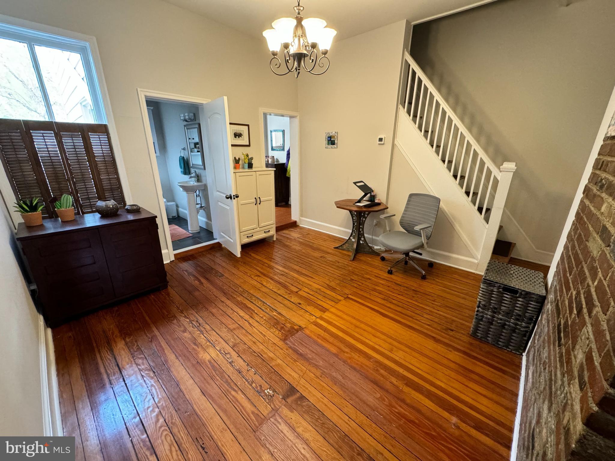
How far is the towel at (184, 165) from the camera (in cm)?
444.9
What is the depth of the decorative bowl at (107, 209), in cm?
261.3
